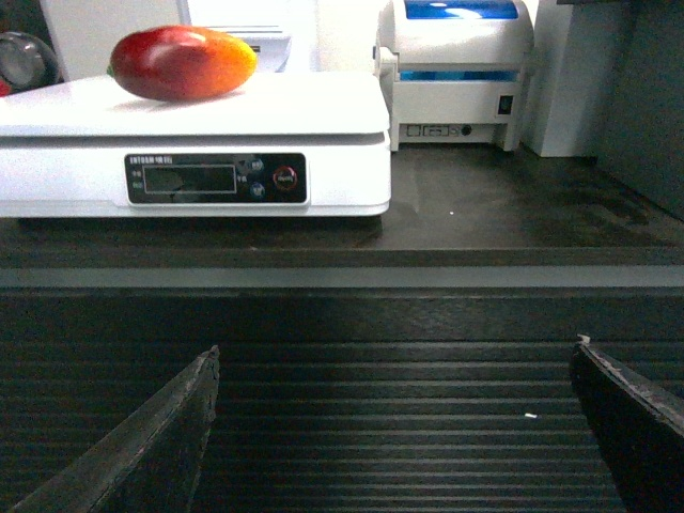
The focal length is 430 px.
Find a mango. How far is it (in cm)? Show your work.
Location: (183, 63)
Opposite edges: (111, 57), (255, 70)
Apparent size = √((255 - 111)² + (70 - 57)²) = 145 px
Physical size ≈ 11.6 cm
Distance from the camera = focal length · physical size / apparent size = 430 · 11.6 / 145 = 34.4 cm
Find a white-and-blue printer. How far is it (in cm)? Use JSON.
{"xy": [454, 75], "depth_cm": 50.6}
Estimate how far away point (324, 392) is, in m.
0.38
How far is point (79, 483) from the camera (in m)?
0.06
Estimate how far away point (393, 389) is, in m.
0.38
